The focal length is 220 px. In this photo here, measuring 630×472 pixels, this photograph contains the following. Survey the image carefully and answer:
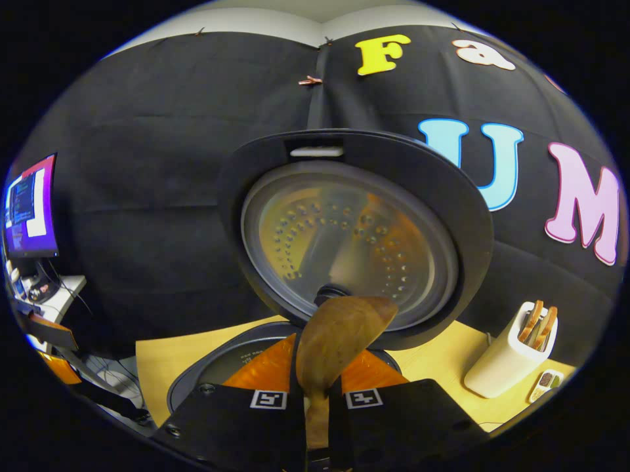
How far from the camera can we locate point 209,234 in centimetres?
78.2

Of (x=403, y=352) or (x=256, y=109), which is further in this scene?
(x=256, y=109)

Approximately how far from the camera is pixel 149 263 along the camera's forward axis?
2.059 feet

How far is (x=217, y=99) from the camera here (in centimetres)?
61.1

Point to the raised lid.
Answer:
(350, 243)

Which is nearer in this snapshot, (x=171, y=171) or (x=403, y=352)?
(x=403, y=352)

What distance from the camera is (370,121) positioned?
2.057 ft

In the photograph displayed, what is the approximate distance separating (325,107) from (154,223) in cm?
86.0

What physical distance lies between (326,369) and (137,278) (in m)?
0.885

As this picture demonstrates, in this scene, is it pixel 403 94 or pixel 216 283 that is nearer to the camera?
pixel 403 94

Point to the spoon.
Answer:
(341, 337)

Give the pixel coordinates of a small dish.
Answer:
(546, 384)

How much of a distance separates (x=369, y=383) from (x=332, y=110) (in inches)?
36.29

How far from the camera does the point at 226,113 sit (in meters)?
0.665

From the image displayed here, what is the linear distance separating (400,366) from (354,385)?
1.273 ft

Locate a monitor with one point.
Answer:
(30, 206)

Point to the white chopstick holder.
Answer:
[510,358]

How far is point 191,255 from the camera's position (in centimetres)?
74.9

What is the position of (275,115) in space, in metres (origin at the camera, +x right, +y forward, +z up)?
(-0.178, 0.798, 0.626)

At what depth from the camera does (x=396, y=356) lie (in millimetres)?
370

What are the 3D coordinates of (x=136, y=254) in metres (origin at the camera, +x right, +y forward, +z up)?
(-0.679, 0.583, -0.075)

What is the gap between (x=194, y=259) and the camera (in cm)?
76.0
